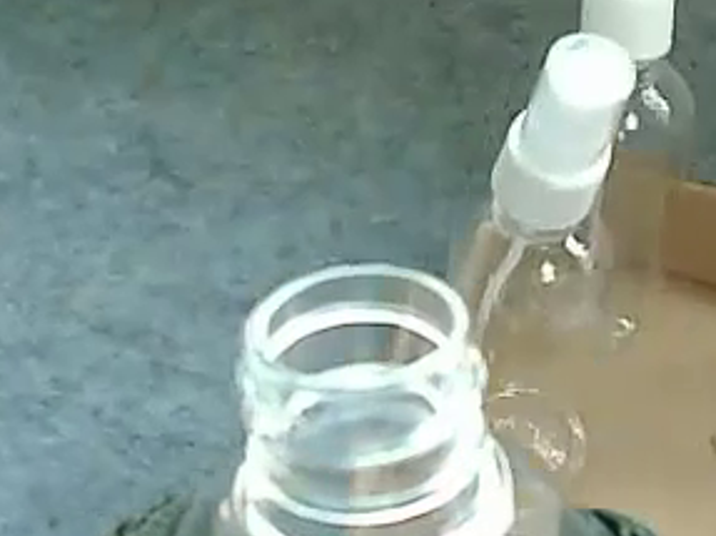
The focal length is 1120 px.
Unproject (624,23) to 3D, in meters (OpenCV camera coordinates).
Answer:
(0.063, -0.057, 0.263)

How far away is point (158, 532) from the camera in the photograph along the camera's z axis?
114mm

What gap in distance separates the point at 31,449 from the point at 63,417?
1.4cm

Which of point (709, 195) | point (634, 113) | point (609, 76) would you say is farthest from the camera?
point (709, 195)

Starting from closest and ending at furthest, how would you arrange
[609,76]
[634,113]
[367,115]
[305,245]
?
1. [609,76]
2. [634,113]
3. [305,245]
4. [367,115]

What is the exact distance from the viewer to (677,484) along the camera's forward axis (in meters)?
0.311

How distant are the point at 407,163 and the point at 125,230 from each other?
10.2cm

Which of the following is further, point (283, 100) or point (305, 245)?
point (283, 100)

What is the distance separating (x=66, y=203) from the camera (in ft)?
1.345

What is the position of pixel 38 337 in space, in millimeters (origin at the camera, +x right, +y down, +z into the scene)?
(-103, 23, 371)

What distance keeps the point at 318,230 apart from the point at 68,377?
0.314 feet

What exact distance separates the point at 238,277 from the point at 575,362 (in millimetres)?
116

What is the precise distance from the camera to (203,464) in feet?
1.094

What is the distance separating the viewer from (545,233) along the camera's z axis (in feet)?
0.792

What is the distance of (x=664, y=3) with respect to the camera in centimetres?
26.5

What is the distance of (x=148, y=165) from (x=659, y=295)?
0.191m

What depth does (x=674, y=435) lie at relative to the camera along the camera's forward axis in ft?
1.055

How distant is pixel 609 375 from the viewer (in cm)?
33.6

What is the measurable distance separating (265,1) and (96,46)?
71 mm

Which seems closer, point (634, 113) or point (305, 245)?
point (634, 113)

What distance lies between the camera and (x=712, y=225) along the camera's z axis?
1.109ft

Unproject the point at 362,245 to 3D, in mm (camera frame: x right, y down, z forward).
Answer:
(2, -8, 383)

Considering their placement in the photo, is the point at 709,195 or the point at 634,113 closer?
the point at 634,113
